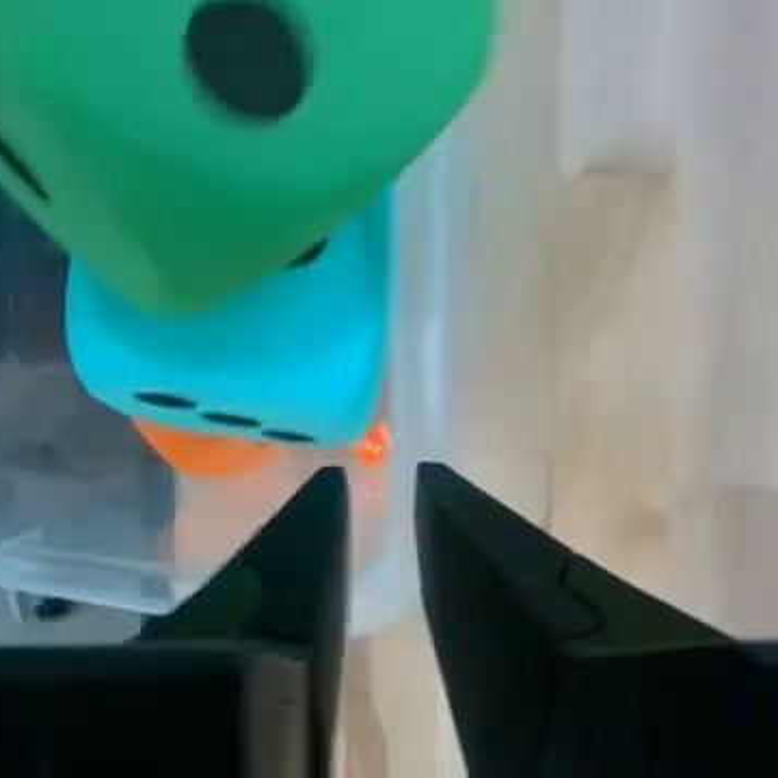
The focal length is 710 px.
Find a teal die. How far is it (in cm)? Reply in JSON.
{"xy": [234, 344], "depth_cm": 16.5}
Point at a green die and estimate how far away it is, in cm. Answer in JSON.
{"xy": [180, 130], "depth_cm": 9.0}
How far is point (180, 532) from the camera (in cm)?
36.3
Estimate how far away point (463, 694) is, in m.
0.08
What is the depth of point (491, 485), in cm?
30.1
